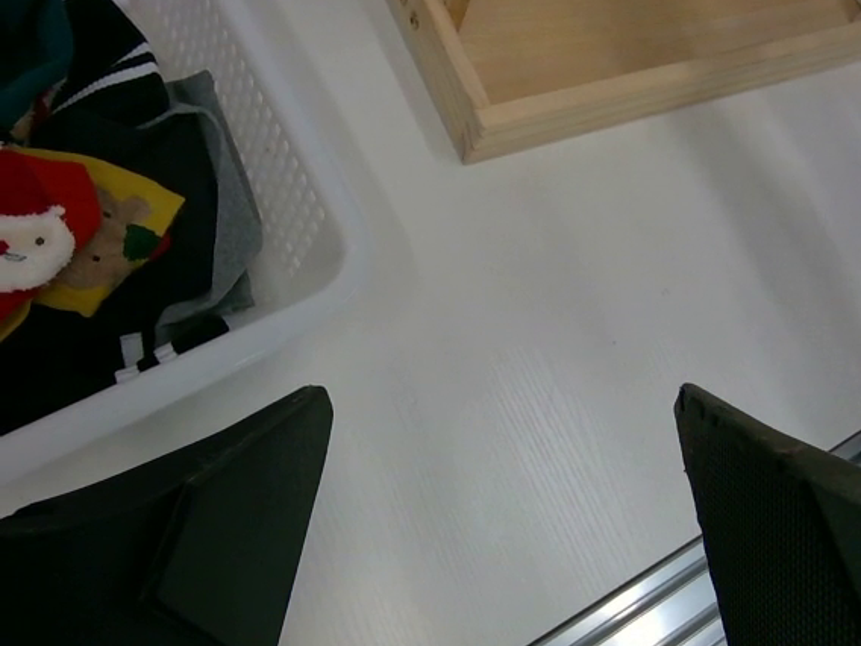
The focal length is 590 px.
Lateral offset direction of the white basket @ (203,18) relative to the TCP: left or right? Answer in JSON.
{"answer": "left"}
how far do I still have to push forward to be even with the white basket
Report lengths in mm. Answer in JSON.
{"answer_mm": 257}
